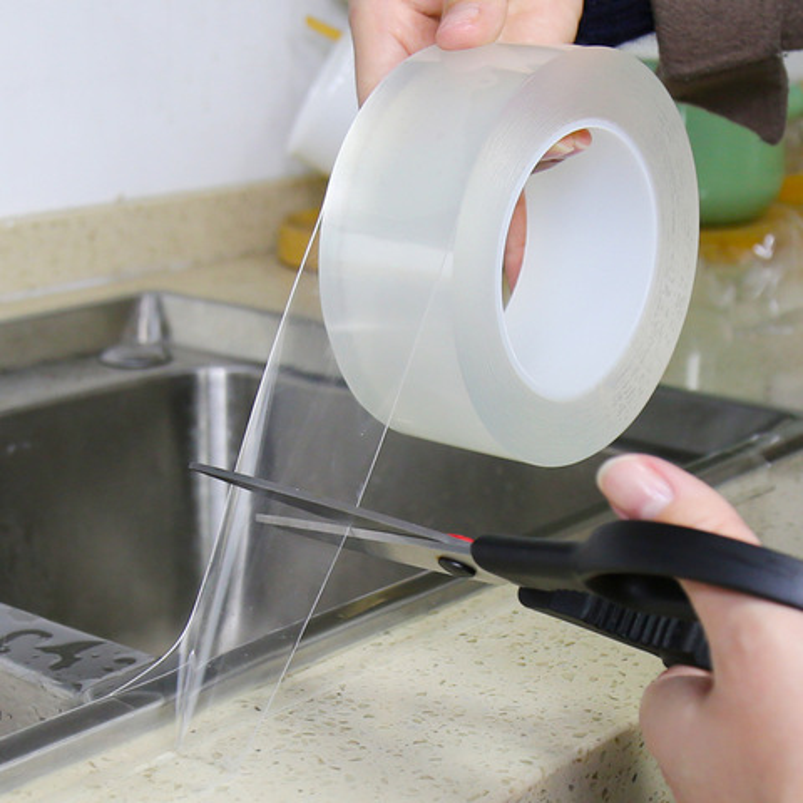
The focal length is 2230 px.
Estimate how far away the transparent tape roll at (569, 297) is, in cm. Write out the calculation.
Opposite edges: (509, 44), (509, 459)
True size ≈ 12.5 cm
Size in pixels = 459 − 44 = 415 px
Distance = focal length × true size / size in pixels = 2230 × 12.5 / 415 = 67.2 cm
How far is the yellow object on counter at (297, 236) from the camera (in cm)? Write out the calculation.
Opposite edges: (297, 210), (296, 271)
True size ≈ 3.1 cm
Size in pixels = √((297 − 296)² + (271 − 210)²) = 61 px
Distance = focal length × true size / size in pixels = 2230 × 3.1 / 61 = 113.3 cm
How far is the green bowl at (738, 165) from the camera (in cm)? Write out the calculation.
Opposite edges: (702, 109), (702, 226)
True size ≈ 6.4 cm
Size in pixels = 226 − 109 = 117 px
Distance = focal length × true size / size in pixels = 2230 × 6.4 / 117 = 122.0 cm
